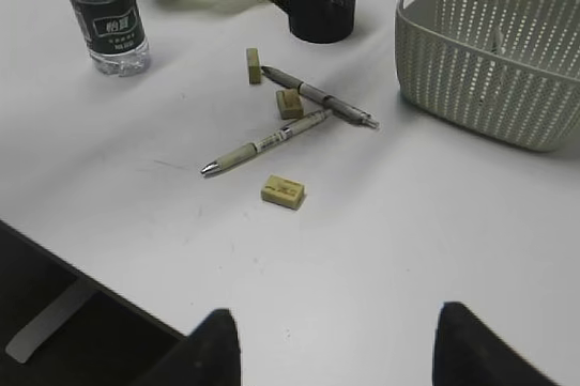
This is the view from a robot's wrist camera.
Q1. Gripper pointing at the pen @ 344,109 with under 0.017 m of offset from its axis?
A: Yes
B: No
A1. B

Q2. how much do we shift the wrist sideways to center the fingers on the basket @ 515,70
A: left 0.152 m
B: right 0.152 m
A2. B

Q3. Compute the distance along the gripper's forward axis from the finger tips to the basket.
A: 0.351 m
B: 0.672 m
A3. A

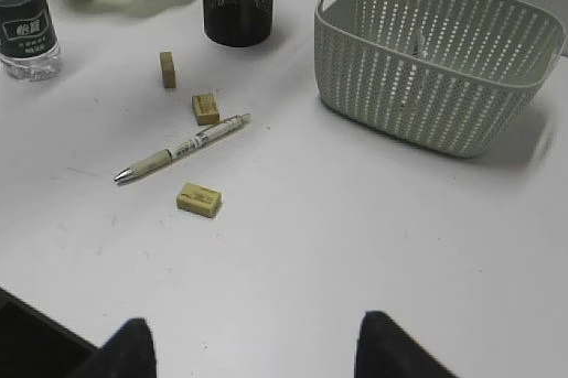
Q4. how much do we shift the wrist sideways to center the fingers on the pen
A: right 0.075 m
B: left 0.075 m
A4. B

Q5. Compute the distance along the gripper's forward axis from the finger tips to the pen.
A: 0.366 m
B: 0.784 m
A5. A

